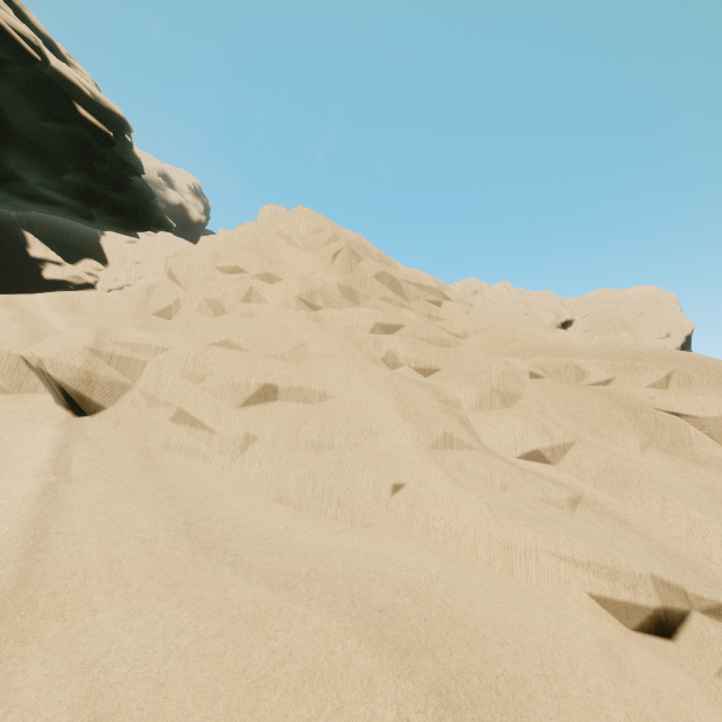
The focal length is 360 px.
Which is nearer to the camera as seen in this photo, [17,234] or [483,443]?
[483,443]

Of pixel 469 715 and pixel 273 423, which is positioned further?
pixel 273 423

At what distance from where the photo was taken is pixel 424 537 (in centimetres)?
196

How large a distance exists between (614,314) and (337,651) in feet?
178

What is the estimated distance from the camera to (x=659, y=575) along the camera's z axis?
1.68 meters

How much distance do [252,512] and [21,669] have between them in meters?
1.07

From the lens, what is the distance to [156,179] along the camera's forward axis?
2891 inches

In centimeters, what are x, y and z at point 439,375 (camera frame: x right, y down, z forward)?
(72, 13, 331)

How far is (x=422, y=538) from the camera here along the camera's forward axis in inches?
76.2

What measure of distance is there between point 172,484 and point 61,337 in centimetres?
165

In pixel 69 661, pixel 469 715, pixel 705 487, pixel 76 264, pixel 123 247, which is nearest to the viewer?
pixel 469 715

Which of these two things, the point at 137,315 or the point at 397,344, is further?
the point at 137,315

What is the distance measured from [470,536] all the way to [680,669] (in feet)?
3.07

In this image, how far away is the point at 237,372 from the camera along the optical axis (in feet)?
9.14

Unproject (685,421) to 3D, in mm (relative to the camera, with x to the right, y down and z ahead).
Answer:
(2462, 458, 2740)

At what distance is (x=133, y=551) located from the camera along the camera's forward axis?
162cm

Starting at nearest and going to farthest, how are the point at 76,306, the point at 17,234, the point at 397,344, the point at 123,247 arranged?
the point at 397,344 → the point at 76,306 → the point at 17,234 → the point at 123,247

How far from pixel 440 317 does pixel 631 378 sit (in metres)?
2.10

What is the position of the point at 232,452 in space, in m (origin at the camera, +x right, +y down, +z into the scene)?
(-0.91, 0.65, 2.57)

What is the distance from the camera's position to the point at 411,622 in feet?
4.20

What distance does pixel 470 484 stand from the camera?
88.3 inches

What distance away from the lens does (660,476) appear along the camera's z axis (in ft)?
7.51

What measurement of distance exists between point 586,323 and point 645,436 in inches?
2025
